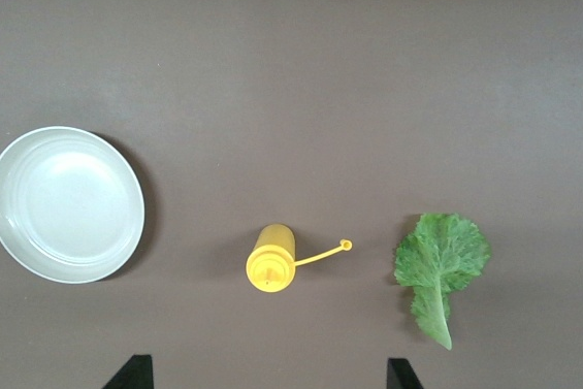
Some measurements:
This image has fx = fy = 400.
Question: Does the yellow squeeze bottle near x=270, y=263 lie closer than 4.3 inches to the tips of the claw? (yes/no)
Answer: no

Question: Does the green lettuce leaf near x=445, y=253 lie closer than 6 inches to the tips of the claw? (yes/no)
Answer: no

